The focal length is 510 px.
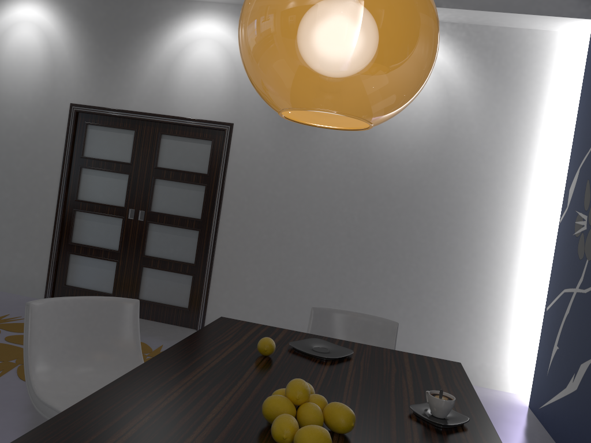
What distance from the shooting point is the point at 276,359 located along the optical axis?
1928 mm

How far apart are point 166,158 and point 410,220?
2.46m

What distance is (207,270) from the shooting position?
501 centimetres

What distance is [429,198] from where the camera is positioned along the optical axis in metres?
4.65

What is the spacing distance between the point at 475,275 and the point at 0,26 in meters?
5.43

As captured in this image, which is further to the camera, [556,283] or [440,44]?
[440,44]

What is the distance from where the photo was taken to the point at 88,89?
206 inches

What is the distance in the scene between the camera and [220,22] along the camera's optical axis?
16.3 ft

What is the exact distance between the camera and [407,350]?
15.4 feet

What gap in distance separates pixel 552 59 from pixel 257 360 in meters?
4.01

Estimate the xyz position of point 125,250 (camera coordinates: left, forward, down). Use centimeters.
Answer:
(172, 519, 30)

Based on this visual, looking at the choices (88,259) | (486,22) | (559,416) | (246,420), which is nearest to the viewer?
(246,420)

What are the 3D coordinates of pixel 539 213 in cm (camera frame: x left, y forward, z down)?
(-214, 449, -7)

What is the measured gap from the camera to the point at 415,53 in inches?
31.7

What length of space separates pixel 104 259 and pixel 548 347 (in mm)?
4153

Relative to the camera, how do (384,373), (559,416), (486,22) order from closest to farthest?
(384,373) → (559,416) → (486,22)

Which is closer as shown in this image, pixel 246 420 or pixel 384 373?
pixel 246 420

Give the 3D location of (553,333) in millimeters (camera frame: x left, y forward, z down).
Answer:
(-1976, 3915, 859)

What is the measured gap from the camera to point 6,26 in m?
5.39

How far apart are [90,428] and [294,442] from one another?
48 centimetres

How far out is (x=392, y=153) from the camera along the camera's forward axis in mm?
4708

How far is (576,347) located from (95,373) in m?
3.03
